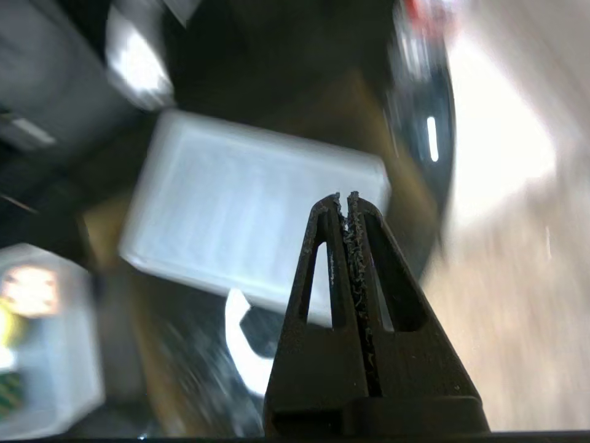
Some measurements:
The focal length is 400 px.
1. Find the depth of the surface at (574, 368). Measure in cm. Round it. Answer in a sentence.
The distance between the lens and the surface at (574, 368) is 77 centimeters.
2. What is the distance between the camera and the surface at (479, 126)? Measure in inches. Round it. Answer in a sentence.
In this image, the depth of the surface at (479, 126) is roughly 30 inches.
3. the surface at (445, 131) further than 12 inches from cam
yes
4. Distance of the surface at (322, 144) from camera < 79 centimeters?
yes
